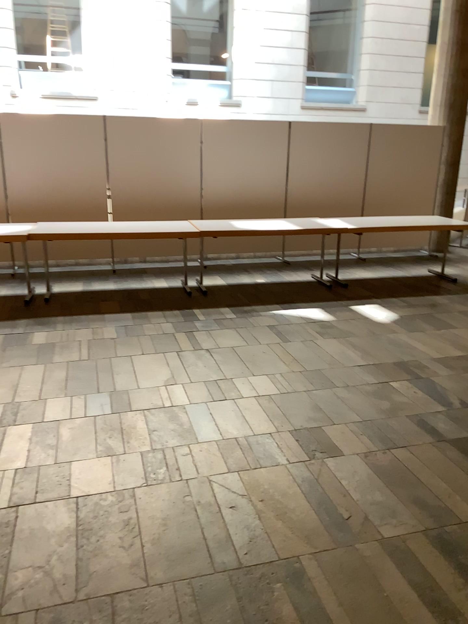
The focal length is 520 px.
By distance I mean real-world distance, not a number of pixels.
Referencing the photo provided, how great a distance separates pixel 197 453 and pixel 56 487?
2.34 ft

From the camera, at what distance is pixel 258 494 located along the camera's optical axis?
240 cm

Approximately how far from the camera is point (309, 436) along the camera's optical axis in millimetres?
2902

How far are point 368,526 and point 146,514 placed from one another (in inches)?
37.6

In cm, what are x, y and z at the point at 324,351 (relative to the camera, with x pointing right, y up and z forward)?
(73, -37, 414)

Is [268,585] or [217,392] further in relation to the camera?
[217,392]

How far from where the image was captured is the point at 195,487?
2449 millimetres

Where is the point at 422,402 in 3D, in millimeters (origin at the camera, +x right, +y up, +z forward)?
(1212, -624, 3326)

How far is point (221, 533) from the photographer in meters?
2.15

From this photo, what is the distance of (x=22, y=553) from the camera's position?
6.69ft

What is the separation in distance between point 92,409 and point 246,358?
4.19 feet

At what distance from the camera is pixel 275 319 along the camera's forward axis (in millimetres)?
4902

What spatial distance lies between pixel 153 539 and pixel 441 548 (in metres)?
1.16

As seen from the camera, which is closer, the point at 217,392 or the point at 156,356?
the point at 217,392

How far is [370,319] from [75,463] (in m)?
3.19

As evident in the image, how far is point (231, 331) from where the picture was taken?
14.9 feet

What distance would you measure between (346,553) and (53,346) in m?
2.89

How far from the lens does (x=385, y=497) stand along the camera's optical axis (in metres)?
2.39

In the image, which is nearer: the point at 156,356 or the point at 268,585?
the point at 268,585

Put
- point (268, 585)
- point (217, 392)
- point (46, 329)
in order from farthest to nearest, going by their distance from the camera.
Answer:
point (46, 329), point (217, 392), point (268, 585)

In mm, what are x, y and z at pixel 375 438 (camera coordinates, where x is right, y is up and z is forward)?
(793, -744, 2883)

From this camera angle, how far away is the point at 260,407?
3.23 m

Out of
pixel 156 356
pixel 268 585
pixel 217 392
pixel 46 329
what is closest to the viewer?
pixel 268 585
